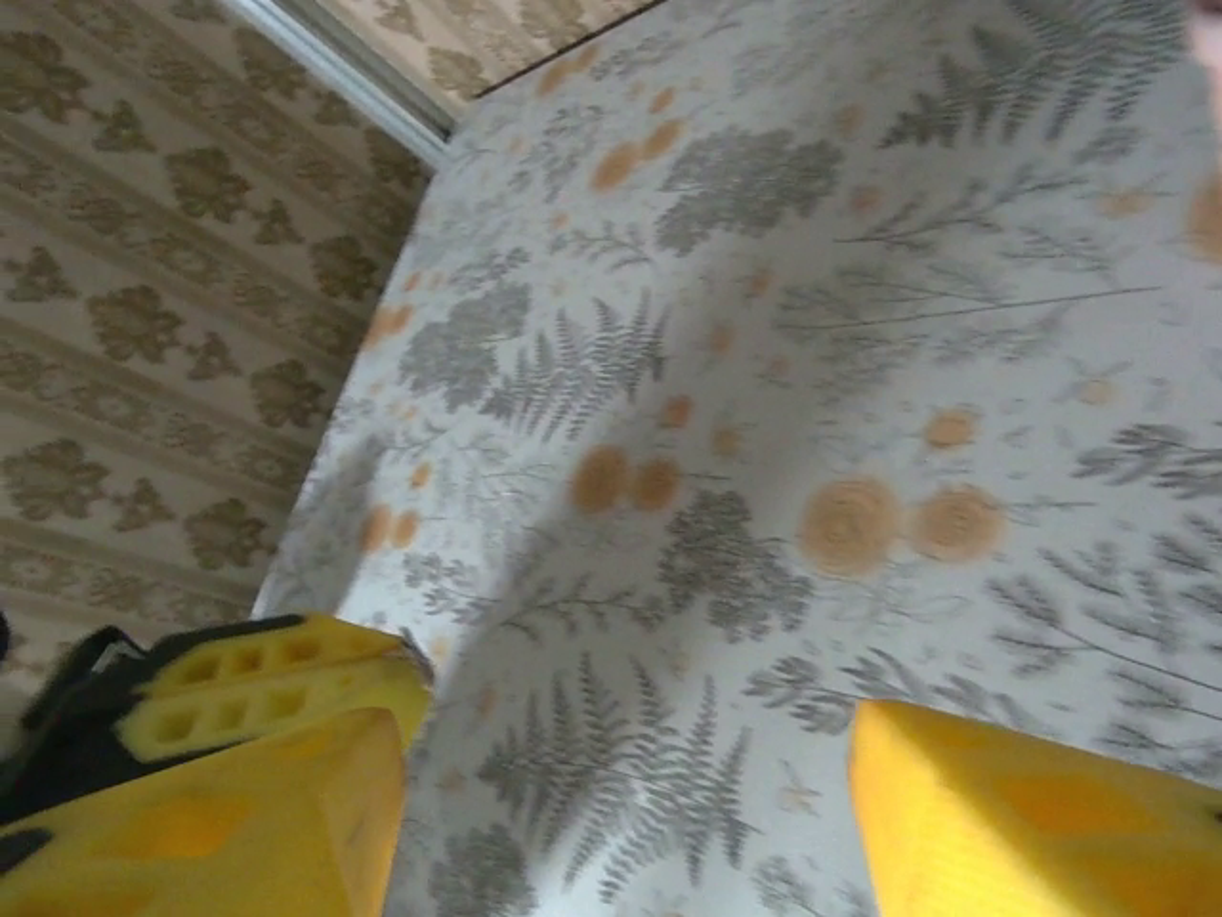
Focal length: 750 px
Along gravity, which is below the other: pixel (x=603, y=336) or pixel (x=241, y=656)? Pixel (x=603, y=336)
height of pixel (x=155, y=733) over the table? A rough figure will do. Roughly 20 centimetres
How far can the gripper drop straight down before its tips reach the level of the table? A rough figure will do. Roughly 19 centimetres
